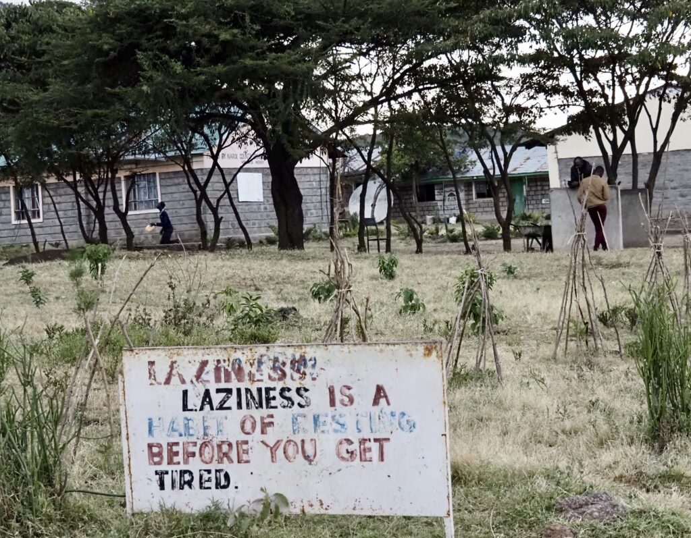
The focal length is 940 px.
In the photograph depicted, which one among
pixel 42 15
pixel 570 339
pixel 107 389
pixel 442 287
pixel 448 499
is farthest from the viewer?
pixel 42 15

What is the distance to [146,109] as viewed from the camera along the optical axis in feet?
55.8

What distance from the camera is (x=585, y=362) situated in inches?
284

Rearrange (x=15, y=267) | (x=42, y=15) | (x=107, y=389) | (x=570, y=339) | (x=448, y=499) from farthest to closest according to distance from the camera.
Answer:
(x=42, y=15), (x=15, y=267), (x=570, y=339), (x=107, y=389), (x=448, y=499)

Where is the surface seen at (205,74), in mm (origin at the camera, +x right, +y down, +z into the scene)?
(-2496, -3456, 16625)

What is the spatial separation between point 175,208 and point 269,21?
53.8ft

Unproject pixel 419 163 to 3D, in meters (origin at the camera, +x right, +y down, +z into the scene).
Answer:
(3.23, -4.62, 41.03)

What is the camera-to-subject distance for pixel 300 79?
16.8 metres

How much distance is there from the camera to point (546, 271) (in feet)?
46.2

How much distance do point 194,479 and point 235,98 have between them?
48.2ft

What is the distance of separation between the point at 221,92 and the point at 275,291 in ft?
21.1

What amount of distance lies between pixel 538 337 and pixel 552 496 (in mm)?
4642

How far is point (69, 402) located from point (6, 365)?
5.17 feet

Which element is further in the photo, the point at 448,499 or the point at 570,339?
the point at 570,339

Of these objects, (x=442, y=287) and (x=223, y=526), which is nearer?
(x=223, y=526)

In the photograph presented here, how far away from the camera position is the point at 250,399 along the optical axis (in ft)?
12.3

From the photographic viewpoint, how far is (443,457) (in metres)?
3.66

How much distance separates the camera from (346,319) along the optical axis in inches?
277

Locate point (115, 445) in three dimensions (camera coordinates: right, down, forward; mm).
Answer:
(-1282, 981, 5206)

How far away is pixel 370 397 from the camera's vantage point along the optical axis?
3680 millimetres

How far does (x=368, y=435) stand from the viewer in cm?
370

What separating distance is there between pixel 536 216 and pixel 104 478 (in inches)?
1105
